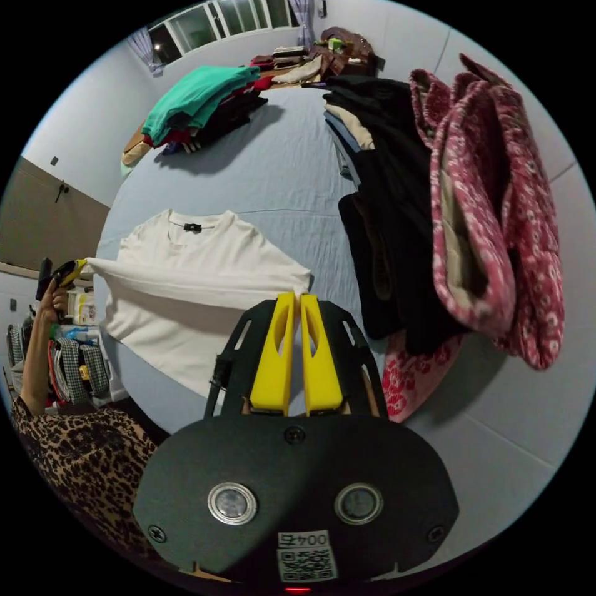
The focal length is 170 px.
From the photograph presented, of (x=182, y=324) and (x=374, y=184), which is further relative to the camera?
(x=182, y=324)

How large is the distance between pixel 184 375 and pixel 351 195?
0.550m

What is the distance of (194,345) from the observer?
352mm

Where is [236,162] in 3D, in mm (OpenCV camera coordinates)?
(-179, -394, 400)

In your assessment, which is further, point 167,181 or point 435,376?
point 167,181

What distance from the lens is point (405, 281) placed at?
0.196 metres

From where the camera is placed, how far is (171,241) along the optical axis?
1.257 feet

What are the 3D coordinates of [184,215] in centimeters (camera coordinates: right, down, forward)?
(-31.0, -22.7, 38.8)

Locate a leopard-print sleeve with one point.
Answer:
(79, 461)

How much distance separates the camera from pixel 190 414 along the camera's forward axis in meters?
0.340

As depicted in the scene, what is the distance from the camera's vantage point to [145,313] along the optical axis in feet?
1.217

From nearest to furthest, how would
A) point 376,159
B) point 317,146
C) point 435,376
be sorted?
point 376,159
point 435,376
point 317,146

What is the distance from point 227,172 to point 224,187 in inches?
2.31

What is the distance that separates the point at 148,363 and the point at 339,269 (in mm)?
561

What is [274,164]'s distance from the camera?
38.7 centimetres

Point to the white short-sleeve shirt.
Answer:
(185, 280)

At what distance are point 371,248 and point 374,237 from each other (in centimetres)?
2.1

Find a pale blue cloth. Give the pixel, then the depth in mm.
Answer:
(272,180), 381 mm

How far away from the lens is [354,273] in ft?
1.126

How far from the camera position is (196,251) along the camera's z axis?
1.220ft
